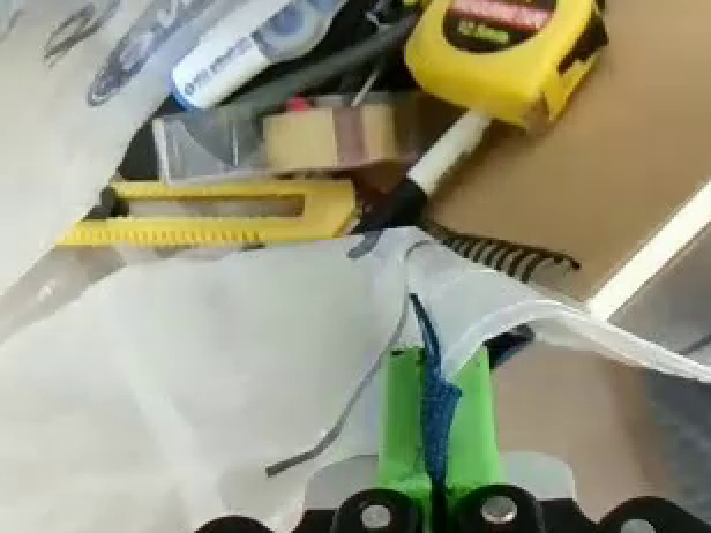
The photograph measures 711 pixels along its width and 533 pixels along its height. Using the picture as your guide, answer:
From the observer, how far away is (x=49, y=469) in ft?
1.104

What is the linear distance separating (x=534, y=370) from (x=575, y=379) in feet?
0.067

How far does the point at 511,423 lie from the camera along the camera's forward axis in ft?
1.224

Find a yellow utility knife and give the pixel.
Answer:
(218,220)

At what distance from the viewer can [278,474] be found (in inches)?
13.50

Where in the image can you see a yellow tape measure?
(499, 35)

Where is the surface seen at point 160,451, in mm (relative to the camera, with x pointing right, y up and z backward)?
(-80, -77, -337)

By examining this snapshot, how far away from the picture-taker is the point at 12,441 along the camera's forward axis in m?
0.335

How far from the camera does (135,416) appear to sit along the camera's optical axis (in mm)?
334

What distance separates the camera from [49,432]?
334 millimetres

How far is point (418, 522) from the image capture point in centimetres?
10.6

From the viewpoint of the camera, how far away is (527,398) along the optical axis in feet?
1.218

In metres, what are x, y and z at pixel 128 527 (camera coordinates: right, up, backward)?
(-0.096, -0.113, -0.340)
